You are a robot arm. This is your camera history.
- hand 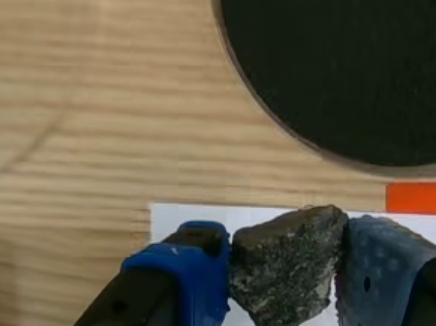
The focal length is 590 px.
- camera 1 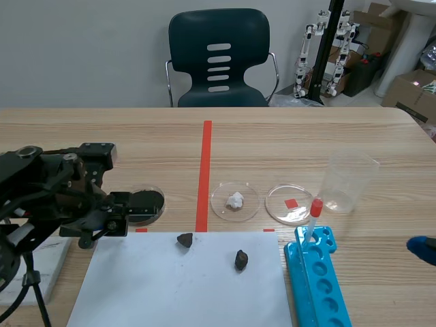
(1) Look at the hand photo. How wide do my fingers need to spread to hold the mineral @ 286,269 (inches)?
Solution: 1.1 in
